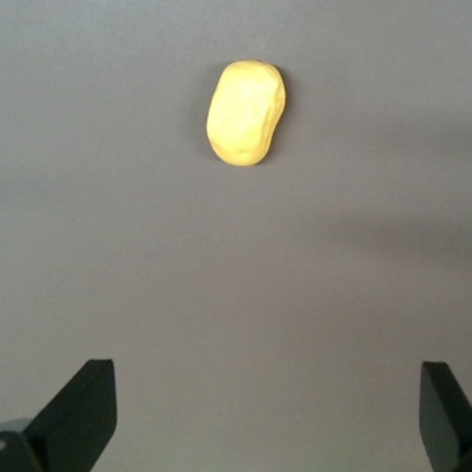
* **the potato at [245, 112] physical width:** 0.061 meters
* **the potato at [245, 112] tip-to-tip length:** 0.094 meters
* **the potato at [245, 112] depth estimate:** 0.439 meters
